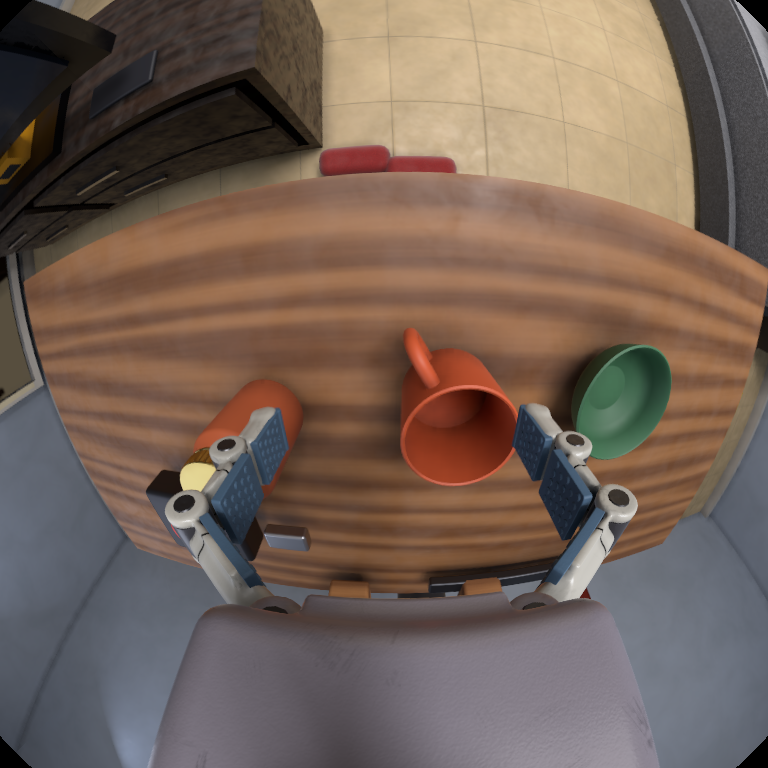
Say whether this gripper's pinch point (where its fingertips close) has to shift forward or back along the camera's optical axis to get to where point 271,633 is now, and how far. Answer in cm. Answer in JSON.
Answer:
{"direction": "back", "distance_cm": 10.2}

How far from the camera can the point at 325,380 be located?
0.299 m

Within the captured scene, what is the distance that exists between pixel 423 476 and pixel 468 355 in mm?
110

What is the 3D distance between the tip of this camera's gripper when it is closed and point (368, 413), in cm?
17.6

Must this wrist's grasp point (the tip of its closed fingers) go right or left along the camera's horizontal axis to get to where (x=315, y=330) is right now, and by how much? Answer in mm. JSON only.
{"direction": "left", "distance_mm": 70}

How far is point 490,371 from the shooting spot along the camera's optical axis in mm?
289

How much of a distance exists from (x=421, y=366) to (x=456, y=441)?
0.112 m

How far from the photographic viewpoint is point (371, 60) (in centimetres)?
64.1

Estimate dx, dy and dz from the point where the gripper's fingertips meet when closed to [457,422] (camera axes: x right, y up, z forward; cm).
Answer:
(6.6, -1.9, 16.9)

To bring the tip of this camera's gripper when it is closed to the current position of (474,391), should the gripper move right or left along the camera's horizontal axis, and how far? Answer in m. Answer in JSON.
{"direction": "right", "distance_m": 0.079}

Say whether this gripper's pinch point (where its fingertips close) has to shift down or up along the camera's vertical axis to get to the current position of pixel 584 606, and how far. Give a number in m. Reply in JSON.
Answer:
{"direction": "down", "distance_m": 0.019}

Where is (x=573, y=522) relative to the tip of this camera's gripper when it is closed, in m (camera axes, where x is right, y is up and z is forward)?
(0.054, -0.025, -0.057)

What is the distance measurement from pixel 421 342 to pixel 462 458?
0.350 ft

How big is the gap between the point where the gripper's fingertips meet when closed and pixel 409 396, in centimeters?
10.0

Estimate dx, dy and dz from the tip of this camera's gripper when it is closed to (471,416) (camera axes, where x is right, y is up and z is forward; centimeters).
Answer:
(8.0, -1.3, 16.5)

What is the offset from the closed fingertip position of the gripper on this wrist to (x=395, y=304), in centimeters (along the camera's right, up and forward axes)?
(0.2, 8.8, 12.7)

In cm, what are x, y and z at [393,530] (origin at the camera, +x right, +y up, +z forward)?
(1.3, -19.6, 38.9)

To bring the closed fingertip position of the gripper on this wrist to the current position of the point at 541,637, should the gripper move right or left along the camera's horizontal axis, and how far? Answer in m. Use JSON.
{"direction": "right", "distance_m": 0.017}

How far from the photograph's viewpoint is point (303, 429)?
32.4cm

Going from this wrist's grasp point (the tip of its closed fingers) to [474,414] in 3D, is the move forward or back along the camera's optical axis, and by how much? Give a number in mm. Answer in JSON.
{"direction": "forward", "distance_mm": 164}
